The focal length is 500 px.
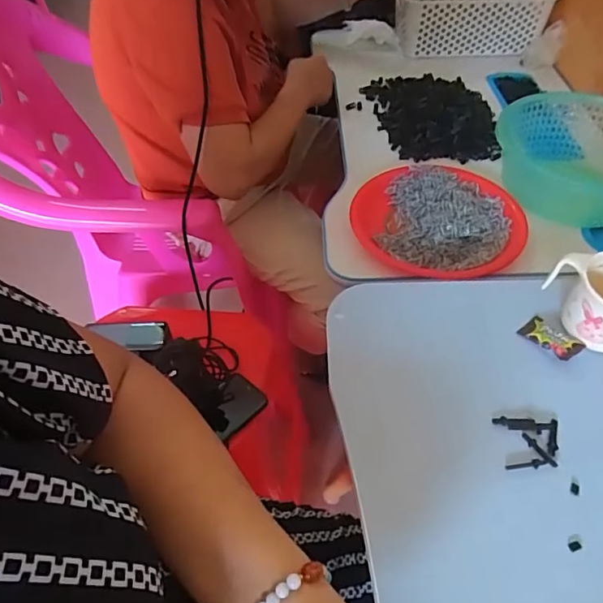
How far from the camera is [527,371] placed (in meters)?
0.475

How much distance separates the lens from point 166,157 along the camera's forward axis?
0.908m

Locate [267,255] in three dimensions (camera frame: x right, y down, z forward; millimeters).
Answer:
(-63, -86, 931)

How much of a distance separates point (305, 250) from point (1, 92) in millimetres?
698

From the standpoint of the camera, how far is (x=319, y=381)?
4.410 feet

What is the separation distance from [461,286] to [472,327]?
0.057 metres

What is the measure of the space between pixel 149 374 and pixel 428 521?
24.7 cm

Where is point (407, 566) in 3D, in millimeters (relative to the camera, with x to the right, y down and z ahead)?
(81, 203, 386)

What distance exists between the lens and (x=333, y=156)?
1.198 metres

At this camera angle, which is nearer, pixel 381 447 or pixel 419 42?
pixel 381 447

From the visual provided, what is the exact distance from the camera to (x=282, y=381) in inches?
47.26

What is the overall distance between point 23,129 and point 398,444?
3.360 ft

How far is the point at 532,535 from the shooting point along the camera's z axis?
0.390m

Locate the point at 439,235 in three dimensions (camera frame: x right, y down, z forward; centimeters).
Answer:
(18.2, -8.7, 66.2)

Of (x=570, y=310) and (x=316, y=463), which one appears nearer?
(x=570, y=310)

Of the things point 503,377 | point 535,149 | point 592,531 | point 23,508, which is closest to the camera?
point 23,508

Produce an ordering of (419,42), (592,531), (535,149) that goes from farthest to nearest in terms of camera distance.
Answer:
(419,42)
(535,149)
(592,531)

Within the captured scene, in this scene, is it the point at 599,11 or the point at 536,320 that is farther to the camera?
the point at 599,11

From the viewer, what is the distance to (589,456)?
0.424 m

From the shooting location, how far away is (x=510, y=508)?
402 millimetres

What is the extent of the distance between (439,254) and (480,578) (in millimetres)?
392

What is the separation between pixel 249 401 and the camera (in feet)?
2.506

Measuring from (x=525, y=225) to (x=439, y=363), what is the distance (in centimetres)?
30.0
